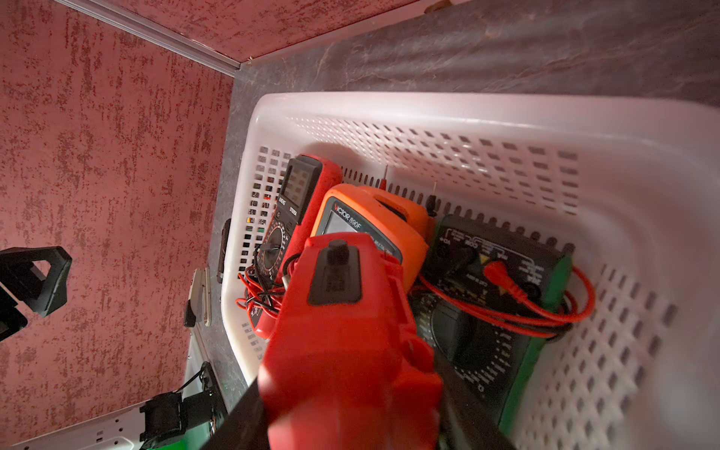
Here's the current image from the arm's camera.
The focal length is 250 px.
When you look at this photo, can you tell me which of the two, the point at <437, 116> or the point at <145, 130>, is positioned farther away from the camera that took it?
The point at <145, 130>
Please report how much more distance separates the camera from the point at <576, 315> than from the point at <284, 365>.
~2.6 inches
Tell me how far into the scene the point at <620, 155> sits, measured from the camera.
~3.2 inches
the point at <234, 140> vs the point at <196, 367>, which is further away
The point at <196, 367>
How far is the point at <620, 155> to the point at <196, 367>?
~40.1 inches
